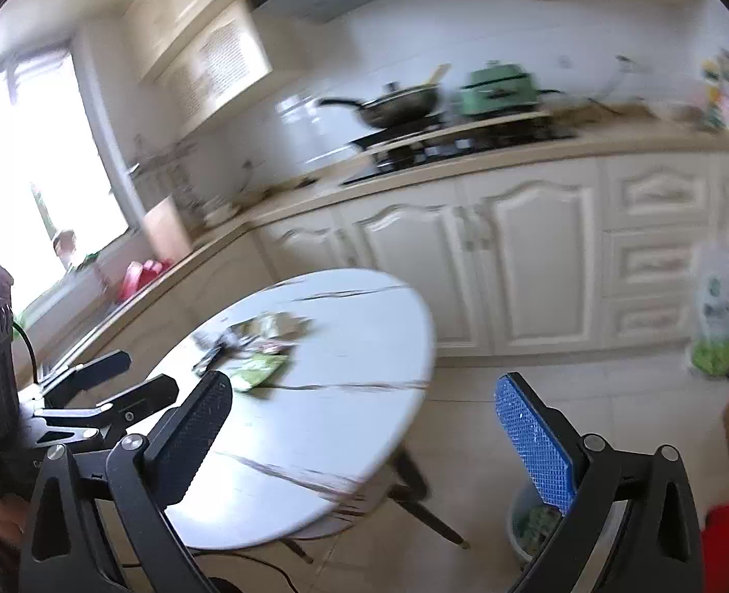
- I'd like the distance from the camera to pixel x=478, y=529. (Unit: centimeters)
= 67.1
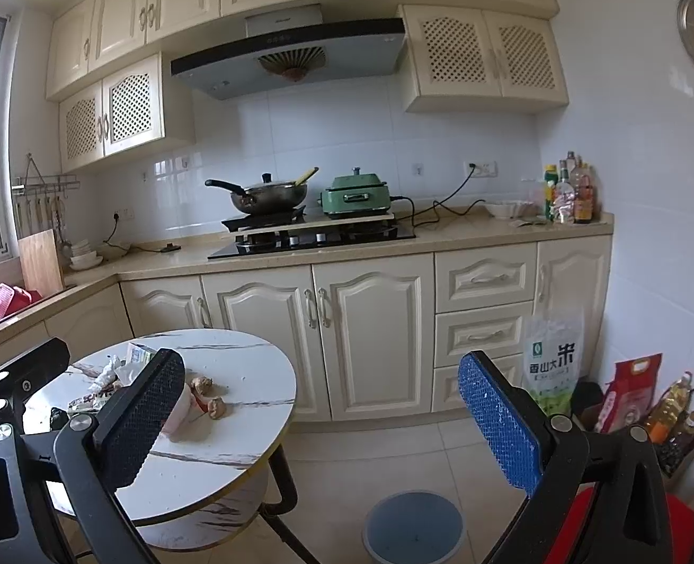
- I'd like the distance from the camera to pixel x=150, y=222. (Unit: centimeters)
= 156.7
